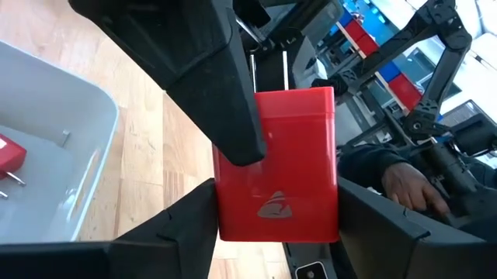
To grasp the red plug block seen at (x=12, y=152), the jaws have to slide left.
